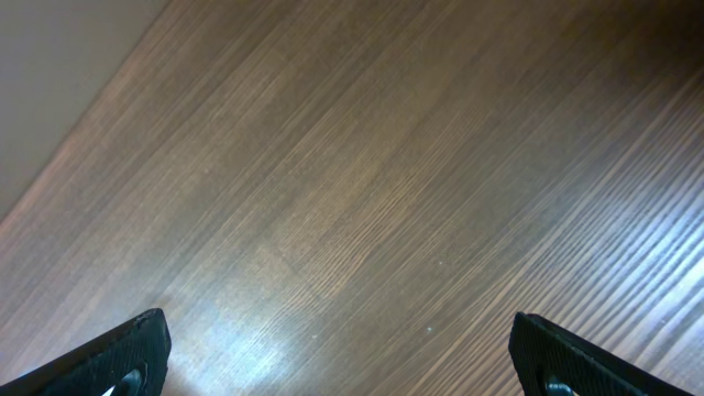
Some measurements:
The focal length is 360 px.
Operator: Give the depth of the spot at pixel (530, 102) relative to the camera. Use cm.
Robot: 36.0 cm
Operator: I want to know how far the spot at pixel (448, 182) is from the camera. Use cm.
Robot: 36.7 cm
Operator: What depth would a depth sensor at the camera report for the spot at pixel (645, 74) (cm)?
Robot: 34.4 cm
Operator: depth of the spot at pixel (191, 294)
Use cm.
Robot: 40.5 cm
